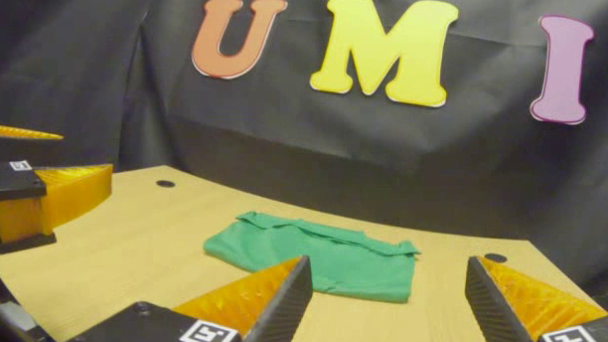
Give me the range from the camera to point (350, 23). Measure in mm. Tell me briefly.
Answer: Seen from the camera, point (350, 23) lies at a depth of 754 mm.
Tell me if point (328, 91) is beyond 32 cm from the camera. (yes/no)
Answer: yes
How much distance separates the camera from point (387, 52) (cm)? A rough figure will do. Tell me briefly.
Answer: The z-distance from the camera to point (387, 52) is 72 cm.
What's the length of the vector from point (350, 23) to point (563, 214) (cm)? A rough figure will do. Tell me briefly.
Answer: Between point (350, 23) and point (563, 214), the distance is 81 cm.
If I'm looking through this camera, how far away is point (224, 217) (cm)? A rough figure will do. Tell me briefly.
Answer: The distance from the camera to point (224, 217) is 73 cm.
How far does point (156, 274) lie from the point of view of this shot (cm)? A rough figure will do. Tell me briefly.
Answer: Measured from the camera, point (156, 274) is 45 cm away.
